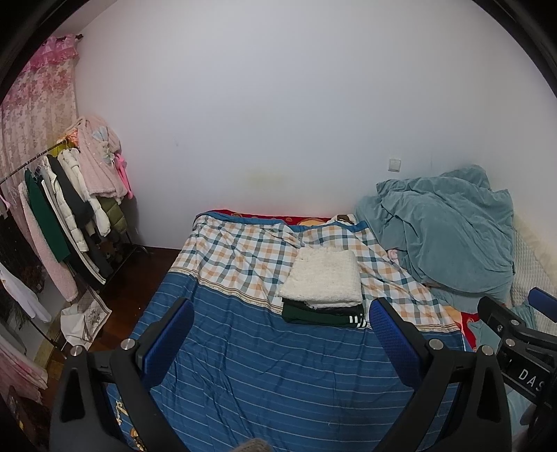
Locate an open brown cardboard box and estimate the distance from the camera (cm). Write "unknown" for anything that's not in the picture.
unknown
Give me the depth of pixel x=174, y=135.
141.7 cm
From the viewpoint of this shot, is pixel x=429, y=337 under 40 cm away? Return a boolean.
false
How far is the crumpled teal blanket from where the picture was taken? Write "unknown" for anything that's not in the picture.
90.9 cm
